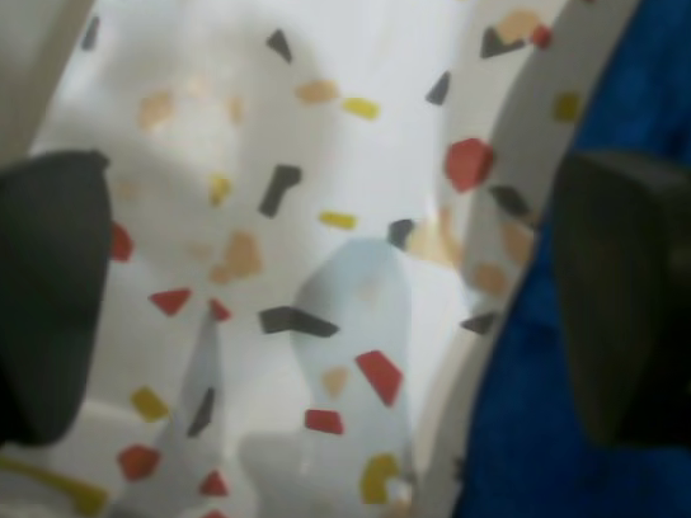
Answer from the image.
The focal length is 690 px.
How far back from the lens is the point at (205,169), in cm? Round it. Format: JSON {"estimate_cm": 18}
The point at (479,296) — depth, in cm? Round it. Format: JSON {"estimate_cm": 18}
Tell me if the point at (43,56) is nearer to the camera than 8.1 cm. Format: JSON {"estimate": false}
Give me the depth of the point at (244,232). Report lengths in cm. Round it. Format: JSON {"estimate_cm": 18}
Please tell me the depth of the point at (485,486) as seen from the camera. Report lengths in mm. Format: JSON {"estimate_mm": 166}
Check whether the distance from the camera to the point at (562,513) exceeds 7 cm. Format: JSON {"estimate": true}
